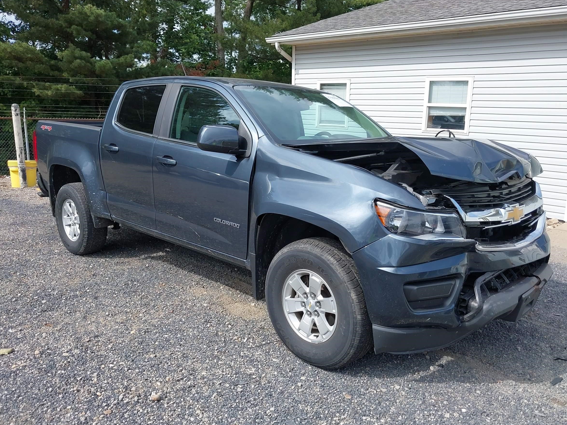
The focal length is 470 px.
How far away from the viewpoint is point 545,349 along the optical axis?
3413 millimetres

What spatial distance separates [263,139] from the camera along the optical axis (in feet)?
11.3

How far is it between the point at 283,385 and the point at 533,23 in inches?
296

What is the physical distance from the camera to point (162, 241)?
5.91 metres

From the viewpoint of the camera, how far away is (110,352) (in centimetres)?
324

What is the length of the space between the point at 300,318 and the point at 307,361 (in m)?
0.29

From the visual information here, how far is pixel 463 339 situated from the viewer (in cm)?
357

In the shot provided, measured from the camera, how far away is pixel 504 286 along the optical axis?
303cm

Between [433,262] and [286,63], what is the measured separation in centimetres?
2138

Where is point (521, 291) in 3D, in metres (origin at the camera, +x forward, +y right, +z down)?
(2.99, 1.52, 0.51)

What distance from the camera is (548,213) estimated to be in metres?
8.03

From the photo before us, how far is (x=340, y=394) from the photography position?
2821 mm

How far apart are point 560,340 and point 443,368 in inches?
43.3

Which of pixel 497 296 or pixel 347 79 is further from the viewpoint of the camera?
pixel 347 79

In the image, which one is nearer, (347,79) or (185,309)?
(185,309)

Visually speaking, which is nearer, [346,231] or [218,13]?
[346,231]

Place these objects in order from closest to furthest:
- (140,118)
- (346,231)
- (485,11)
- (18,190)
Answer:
(346,231) < (140,118) < (485,11) < (18,190)

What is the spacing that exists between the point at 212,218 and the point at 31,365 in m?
1.56

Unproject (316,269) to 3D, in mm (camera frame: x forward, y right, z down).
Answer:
(2959, 204, 360)

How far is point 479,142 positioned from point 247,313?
89.1 inches

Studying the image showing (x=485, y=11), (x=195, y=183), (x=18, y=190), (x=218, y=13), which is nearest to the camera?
(x=195, y=183)

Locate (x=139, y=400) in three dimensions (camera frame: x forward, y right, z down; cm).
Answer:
(272, -82, 108)

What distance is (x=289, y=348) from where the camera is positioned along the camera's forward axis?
323 centimetres
